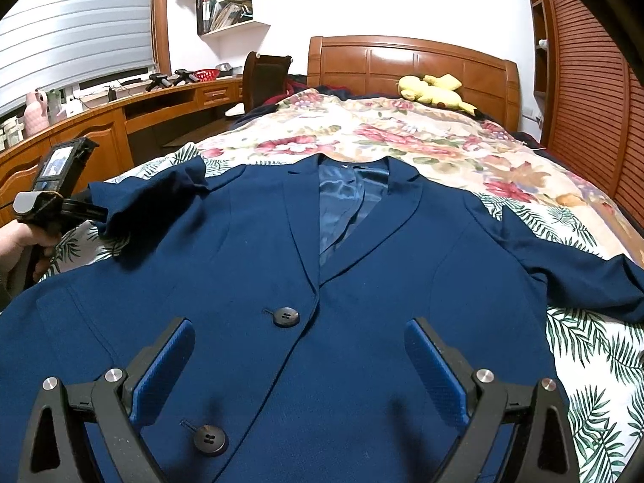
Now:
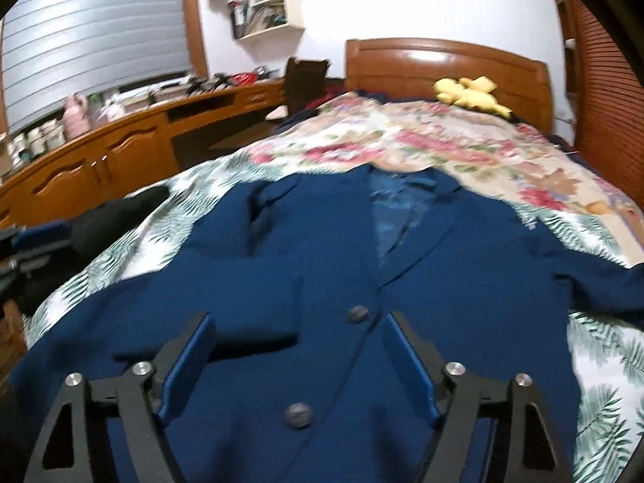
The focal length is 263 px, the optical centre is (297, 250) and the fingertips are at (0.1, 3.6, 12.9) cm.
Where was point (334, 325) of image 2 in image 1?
[264, 328]
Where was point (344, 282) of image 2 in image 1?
[279, 280]
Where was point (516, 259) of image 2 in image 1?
[481, 251]
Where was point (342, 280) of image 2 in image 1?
[277, 278]
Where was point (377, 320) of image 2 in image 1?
[311, 323]
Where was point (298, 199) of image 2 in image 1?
[238, 190]
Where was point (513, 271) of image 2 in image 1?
[478, 263]
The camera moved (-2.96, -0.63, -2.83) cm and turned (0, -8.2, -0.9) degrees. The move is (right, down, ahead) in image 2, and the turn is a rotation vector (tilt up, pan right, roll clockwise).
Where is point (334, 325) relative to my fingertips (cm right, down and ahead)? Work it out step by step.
Match in image 1: (264, 328)
Lens distortion: too large to triangulate
Depth by eye ≈ 19.1 cm
Right of the camera ≈ 2.8 cm
Down from the camera ≈ 5.6 cm
Offset = (right, down, depth) − fingertips = (2.8, 5.6, 19.1) − (0.1, 3.6, 12.9) = (2.7, 2.0, 6.2) cm
Between the fingers? no
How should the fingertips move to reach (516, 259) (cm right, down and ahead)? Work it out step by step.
Match in image 1: (481, 251)
Lens distortion: too large to triangulate
Depth by eye ≈ 20.7 cm
Right of the camera ≈ 23.2 cm
Down from the camera ≈ 1.0 cm
Offset = (right, down, depth) − fingertips = (23.2, 1.0, 20.7) − (0.1, 3.6, 12.9) = (23.1, -2.6, 7.8) cm
Between the fingers? no
